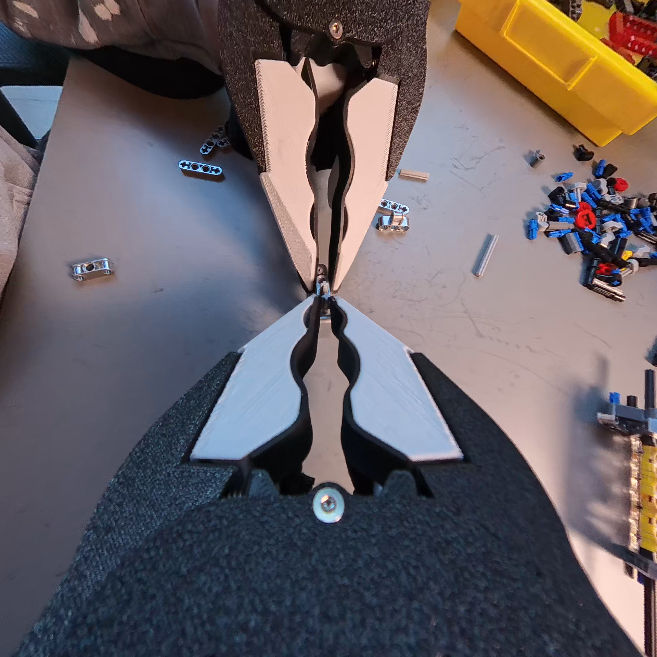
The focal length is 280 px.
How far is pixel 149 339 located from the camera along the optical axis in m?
0.173

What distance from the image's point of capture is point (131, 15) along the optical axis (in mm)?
181

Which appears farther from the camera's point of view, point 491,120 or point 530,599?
point 491,120

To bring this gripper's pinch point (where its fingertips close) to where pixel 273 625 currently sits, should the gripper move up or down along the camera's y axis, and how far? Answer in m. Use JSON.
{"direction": "down", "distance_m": 0.056}

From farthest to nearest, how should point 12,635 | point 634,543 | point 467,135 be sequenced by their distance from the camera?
point 467,135, point 634,543, point 12,635

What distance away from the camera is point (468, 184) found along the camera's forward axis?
22.9cm

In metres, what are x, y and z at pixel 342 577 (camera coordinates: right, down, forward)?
(0.002, 0.039, 0.043)

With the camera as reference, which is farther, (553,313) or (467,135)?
(467,135)

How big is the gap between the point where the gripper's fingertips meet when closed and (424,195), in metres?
0.139

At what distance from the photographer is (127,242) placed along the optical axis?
0.617 feet

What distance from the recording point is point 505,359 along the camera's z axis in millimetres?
191

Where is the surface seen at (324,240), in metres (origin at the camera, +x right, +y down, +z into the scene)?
(-0.003, -0.065, 0.203)

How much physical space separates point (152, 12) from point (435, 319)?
0.274m

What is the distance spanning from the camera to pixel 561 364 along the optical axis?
19.4 centimetres

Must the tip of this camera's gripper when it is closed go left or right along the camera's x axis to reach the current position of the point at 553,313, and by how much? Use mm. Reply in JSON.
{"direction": "right", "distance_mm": 166}

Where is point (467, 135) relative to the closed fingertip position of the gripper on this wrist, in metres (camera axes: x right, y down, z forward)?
(0.122, -0.156, 0.091)

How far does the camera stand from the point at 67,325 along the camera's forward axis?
170 millimetres

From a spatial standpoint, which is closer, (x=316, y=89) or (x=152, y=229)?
(x=316, y=89)

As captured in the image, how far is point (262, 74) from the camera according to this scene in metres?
0.114

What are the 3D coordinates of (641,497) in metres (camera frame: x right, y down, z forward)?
(0.179, 0.097, 0.158)

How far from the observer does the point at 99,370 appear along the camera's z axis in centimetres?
16.5

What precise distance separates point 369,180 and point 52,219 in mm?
213

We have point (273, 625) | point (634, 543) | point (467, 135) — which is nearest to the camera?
point (273, 625)

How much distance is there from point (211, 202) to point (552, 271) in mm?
264

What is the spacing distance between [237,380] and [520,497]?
7.5 cm

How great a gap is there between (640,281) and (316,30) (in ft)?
0.939

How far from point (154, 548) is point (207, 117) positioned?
0.280 m
